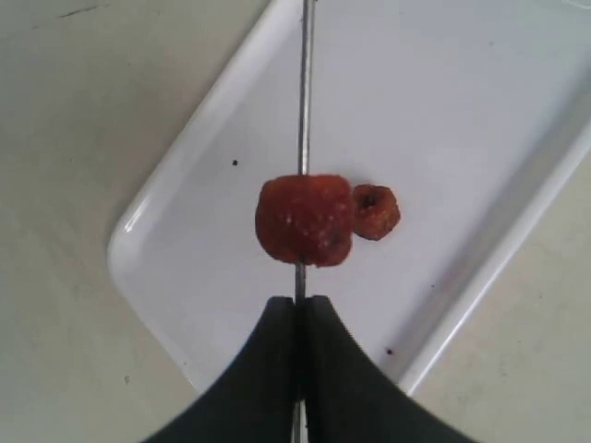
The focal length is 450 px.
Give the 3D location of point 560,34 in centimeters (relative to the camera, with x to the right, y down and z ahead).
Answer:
(11.8, -7.4, 20.3)

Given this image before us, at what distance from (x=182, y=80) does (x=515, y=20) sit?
0.655ft

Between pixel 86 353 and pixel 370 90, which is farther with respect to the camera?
pixel 86 353

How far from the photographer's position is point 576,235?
0.18 m

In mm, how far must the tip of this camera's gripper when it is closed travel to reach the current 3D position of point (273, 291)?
112

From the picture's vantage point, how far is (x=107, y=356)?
0.888 feet

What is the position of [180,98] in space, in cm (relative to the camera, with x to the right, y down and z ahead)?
(-7.5, -6.9, 30.2)

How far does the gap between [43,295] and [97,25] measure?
21.1 cm

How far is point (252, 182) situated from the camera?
25.4cm

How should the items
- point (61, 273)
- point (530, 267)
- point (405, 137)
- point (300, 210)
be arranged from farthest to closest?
point (61, 273)
point (405, 137)
point (530, 267)
point (300, 210)

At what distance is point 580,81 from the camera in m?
0.19

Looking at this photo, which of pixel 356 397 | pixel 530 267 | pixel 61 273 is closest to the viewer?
pixel 356 397

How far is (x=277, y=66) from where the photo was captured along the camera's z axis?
0.880ft

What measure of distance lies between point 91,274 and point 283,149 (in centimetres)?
15.2

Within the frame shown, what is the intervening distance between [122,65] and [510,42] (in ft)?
0.85

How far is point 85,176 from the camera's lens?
324 mm

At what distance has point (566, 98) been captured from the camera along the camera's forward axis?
0.20 metres

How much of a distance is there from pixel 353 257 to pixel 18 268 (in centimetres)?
25.5

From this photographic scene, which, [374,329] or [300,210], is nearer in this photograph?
[300,210]

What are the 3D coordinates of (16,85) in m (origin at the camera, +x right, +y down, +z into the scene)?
(-0.238, -0.101, 0.394)

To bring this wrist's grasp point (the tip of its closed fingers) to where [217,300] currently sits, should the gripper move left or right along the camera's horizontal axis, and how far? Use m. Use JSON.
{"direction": "left", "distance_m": 0.043}

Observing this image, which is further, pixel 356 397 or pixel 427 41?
pixel 427 41

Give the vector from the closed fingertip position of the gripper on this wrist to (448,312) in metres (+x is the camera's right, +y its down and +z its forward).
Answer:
(0.062, 0.012, 0.068)

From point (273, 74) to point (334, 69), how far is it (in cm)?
3.9

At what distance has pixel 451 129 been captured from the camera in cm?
21.2

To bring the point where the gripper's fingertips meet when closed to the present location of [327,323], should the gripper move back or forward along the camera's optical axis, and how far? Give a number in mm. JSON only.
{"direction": "back", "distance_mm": 21}

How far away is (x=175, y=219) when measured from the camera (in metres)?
0.27
